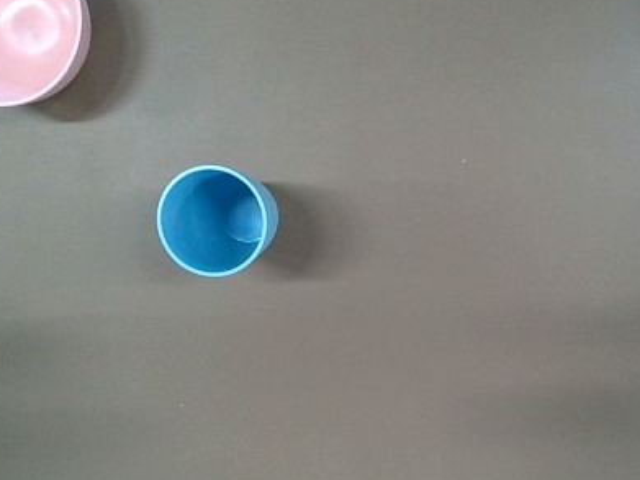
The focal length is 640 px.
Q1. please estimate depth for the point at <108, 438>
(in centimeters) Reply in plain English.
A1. In this image, the depth of the point at <108, 438> is roughly 60.3 centimeters.

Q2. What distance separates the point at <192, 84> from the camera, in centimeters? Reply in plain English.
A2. The z-distance from the camera to the point at <192, 84> is 56.2 centimeters.

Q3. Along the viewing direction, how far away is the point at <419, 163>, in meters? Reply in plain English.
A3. The point at <419, 163> is at a depth of 0.542 meters.

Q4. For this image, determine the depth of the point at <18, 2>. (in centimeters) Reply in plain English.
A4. From the viewpoint of this photo, the point at <18, 2> is 56.3 centimeters away.

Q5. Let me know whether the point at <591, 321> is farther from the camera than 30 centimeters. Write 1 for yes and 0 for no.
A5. 1

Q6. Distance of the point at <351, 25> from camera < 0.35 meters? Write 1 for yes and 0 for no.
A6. 0

